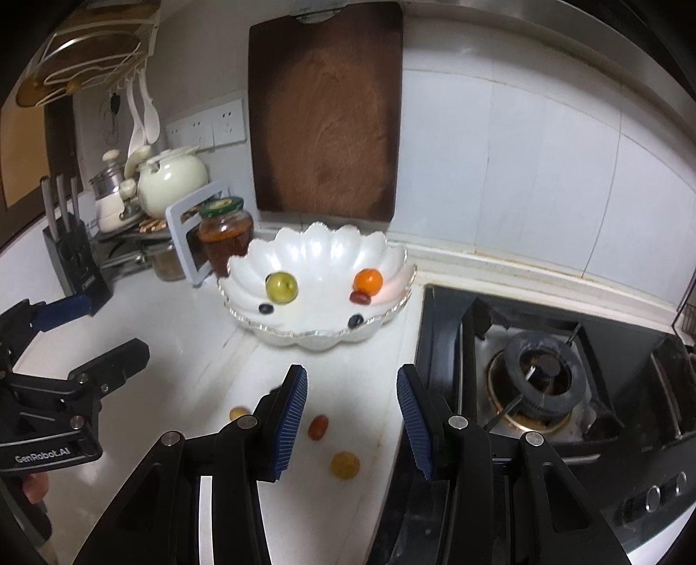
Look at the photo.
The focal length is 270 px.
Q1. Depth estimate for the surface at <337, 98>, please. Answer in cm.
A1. 32.7cm

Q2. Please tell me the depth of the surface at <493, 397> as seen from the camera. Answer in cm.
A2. 26.1cm

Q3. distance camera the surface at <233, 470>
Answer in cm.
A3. 5.4cm

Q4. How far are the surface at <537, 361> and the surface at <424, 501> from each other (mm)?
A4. 192mm

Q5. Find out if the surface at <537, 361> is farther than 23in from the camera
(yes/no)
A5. no

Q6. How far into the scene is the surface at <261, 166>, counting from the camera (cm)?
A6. 43.0cm

